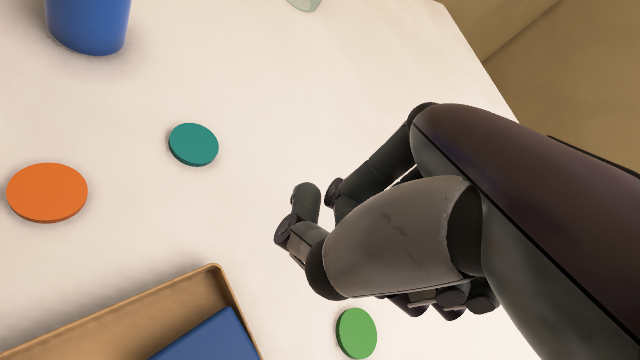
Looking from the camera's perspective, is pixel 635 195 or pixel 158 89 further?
pixel 158 89

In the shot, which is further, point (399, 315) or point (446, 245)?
point (399, 315)

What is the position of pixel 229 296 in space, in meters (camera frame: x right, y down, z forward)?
(-0.088, 0.113, 0.328)

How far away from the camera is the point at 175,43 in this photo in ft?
1.51

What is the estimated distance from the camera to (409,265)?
0.282ft

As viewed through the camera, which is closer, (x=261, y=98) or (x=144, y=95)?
(x=144, y=95)

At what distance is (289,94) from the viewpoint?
539mm

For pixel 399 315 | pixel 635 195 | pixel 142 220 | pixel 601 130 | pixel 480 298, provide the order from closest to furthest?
pixel 635 195 < pixel 480 298 < pixel 142 220 < pixel 399 315 < pixel 601 130

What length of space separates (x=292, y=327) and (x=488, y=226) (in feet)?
1.11

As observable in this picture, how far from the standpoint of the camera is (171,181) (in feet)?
1.21

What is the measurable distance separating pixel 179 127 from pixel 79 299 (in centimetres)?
20.0

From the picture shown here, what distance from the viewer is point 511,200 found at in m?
0.07

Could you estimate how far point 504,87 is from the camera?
2346 mm

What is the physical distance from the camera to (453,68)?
3.188ft

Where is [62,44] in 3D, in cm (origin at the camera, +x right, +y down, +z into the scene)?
(-28.0, -14.7, 36.9)

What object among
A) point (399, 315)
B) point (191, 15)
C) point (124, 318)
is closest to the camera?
point (124, 318)

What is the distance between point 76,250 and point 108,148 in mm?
109

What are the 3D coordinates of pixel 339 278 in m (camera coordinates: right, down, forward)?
(0.006, 0.031, 0.105)

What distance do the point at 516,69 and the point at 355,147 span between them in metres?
2.23

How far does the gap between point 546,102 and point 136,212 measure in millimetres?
2511

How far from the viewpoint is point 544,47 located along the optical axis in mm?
2141

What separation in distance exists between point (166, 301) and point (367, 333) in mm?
231

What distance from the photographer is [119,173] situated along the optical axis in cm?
34.4
